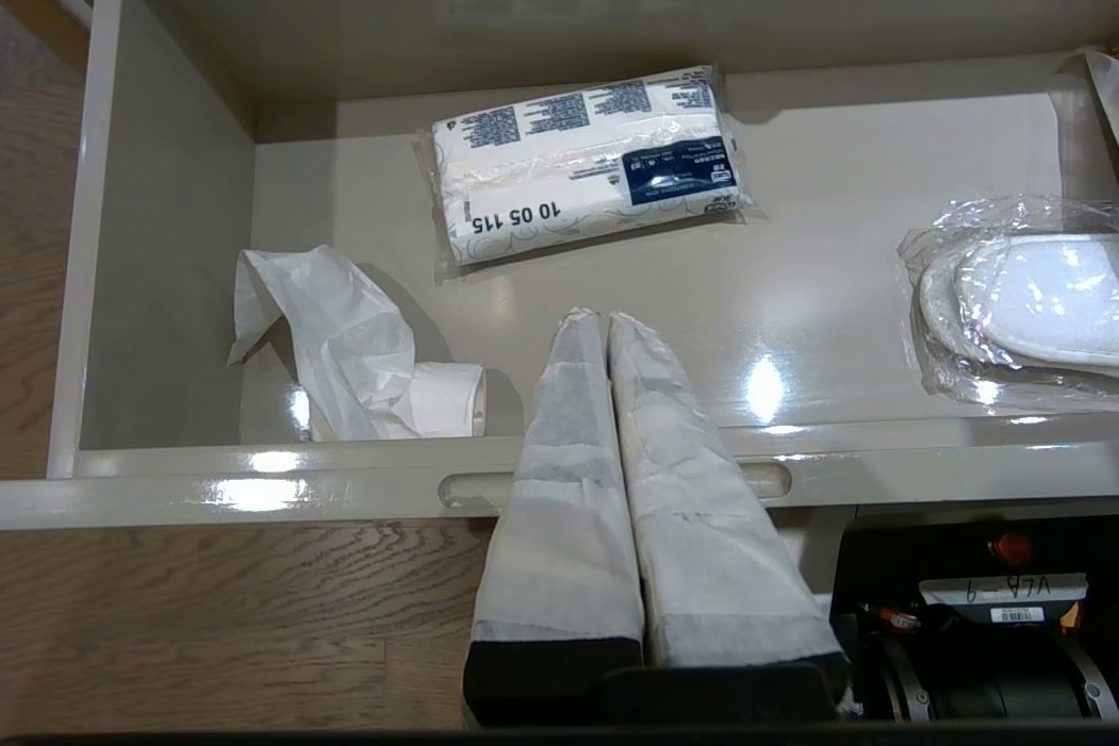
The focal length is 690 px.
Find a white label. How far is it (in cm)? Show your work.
Location: (1030, 614)
Endpoints: (990, 616), (1043, 613)
Span in the image = √((1043 − 990)² + (616 − 613)²) = 53 px
Actual span ≈ 4.3 cm
Distance = focal length × actual span / span in the image = 690 × 4.3 / 53 = 56.0 cm
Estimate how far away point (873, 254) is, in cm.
46.5
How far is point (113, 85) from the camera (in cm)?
35.4
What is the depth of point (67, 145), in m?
0.96
